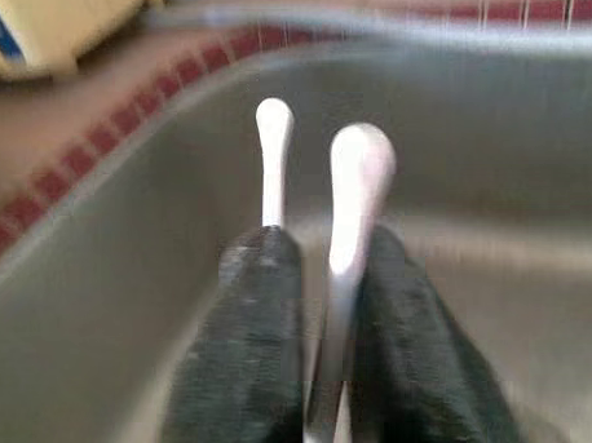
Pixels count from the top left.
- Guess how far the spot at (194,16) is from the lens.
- 0.355 m.
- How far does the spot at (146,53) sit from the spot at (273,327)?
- 0.323 m.
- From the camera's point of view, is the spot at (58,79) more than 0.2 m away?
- Yes.
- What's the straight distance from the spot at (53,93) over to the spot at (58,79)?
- 0.012 m.
